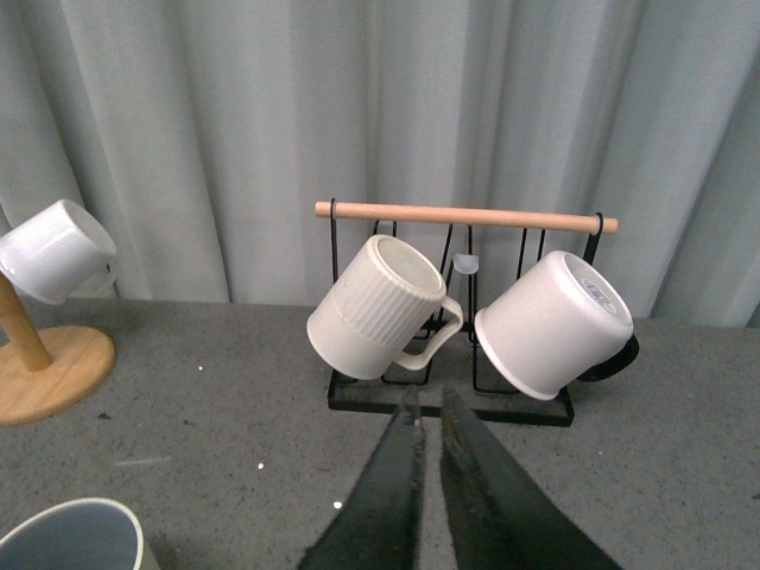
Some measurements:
Input: To grasp the cup at (388, 290), what opening width is needed?
Output: From the image, the width of the cup at (388, 290) is estimated at 4.5 inches.
